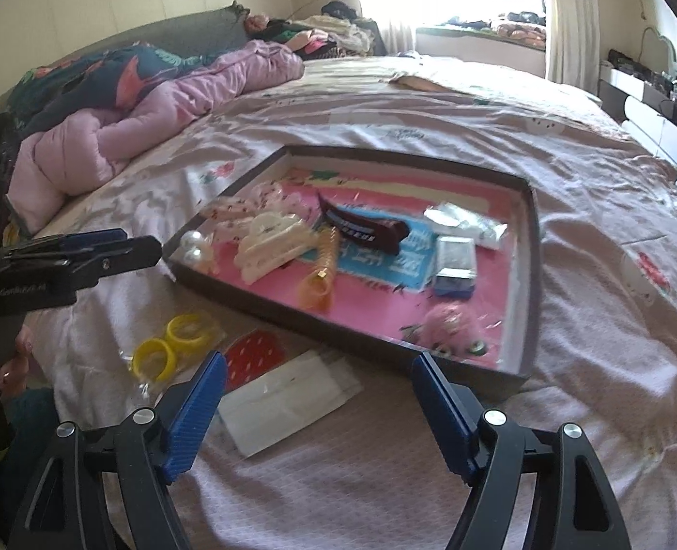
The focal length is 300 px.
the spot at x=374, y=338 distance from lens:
6.2 inches
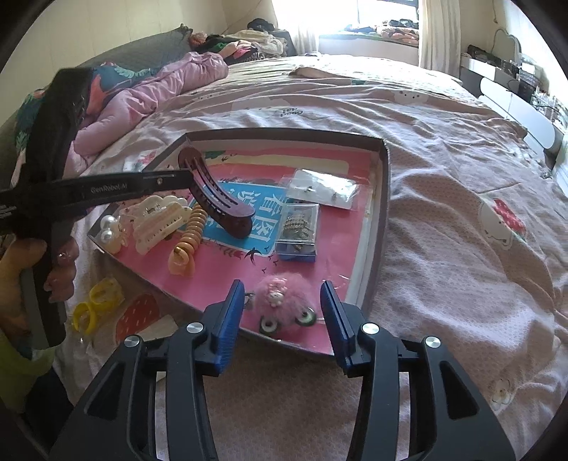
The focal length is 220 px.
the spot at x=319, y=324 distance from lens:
5.5 inches
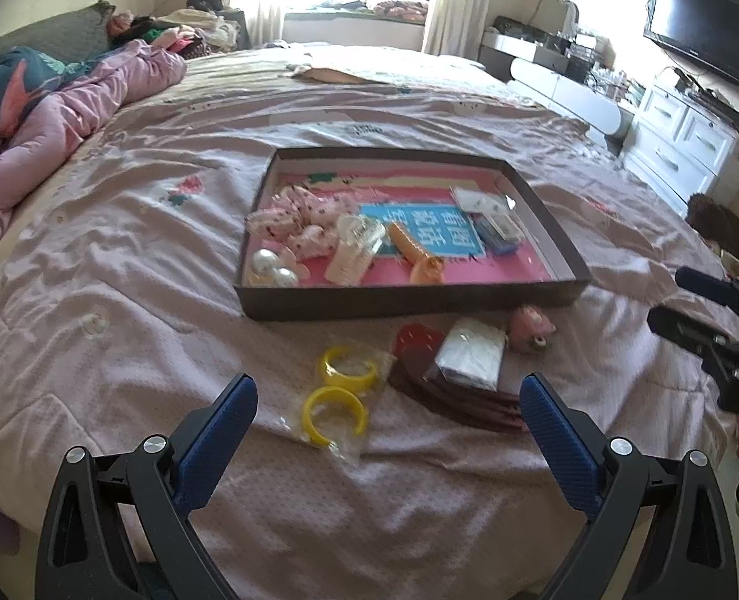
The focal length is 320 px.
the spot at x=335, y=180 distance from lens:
14.6 inches
